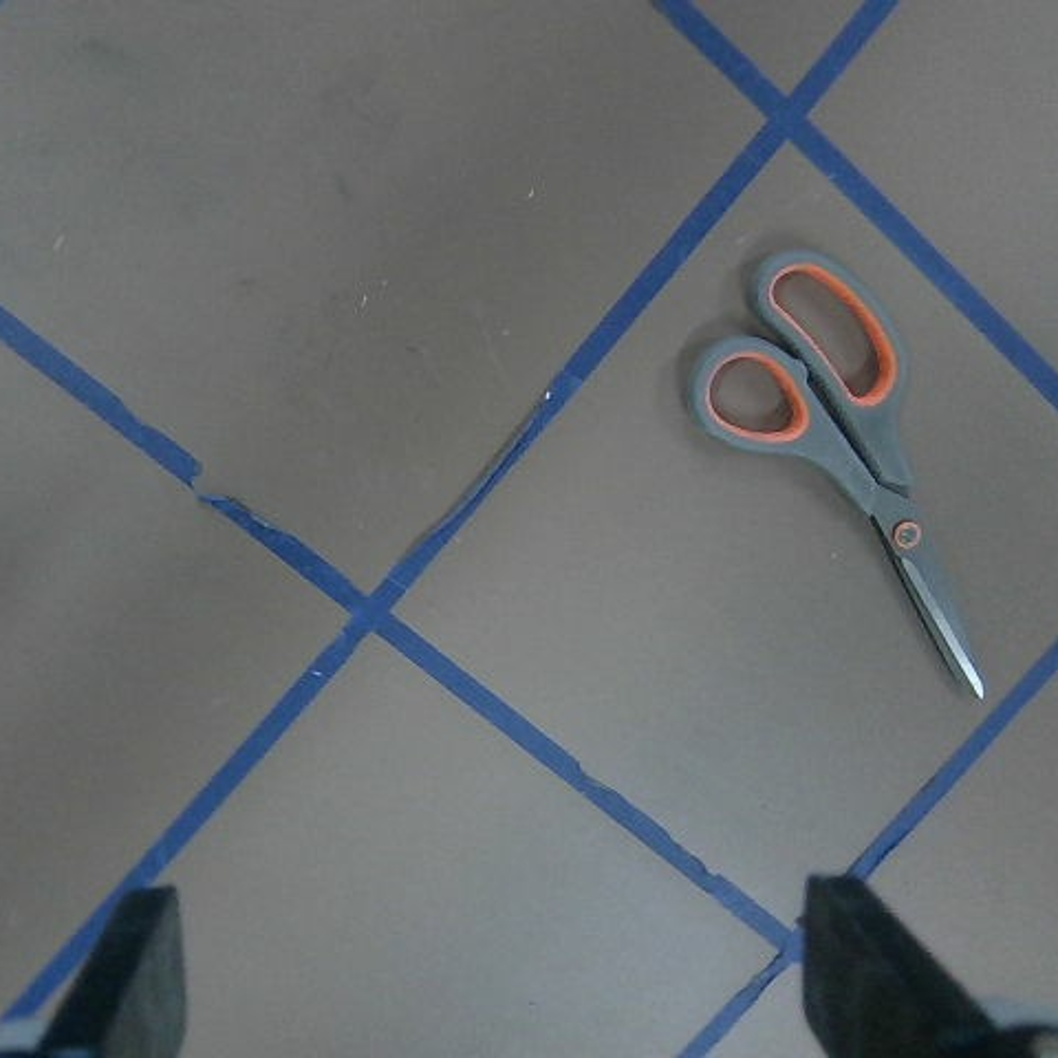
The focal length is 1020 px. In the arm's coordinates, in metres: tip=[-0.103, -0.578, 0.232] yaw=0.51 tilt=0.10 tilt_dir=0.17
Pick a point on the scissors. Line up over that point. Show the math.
Scissors: at (843, 430)
Where the gripper would land: (385, 599)
Error right in the picture ≈ 0.175 m
Error up in the picture ≈ 0.060 m
Picture right, in the arm's axes = (cos(yaw), sin(yaw)) = (cos(0.51), sin(0.51)) = (0.873, 0.488)
Picture up, in the arm's axes = (-sin(yaw), cos(yaw)) = (-0.488, 0.873)
Move = error right × picture right + error up × picture up = 0.175 × (0.873, 0.488) + 0.060 × (-0.488, 0.873) = (0.123, 0.138) m
Target = tip + move = (-0.103, -0.578) + (0.123, 0.138) = (0.020, -0.440) m
Length of the move = √(0.123² + 0.138²) = 0.185 m
Lined up to begin with (within 0.02 m)? 0.185 ≥ 0.02, so no
